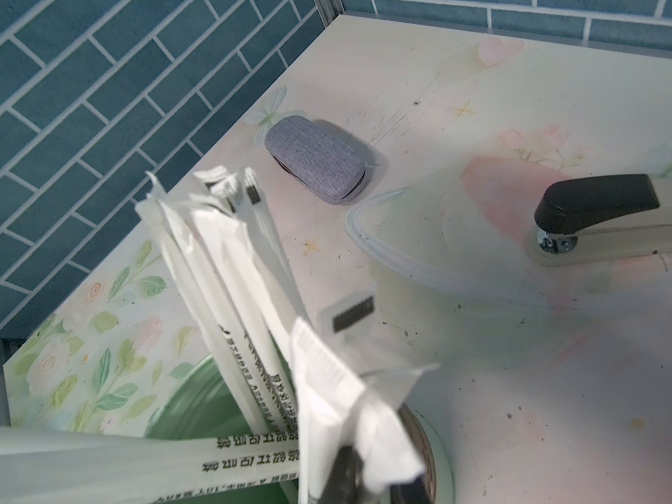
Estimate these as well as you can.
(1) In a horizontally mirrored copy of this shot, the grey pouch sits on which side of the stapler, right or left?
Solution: Right.
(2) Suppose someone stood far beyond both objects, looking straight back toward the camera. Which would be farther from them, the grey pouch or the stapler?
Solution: The stapler.
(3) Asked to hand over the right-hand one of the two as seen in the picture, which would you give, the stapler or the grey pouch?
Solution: The stapler.
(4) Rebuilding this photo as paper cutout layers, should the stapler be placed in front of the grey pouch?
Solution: Yes.
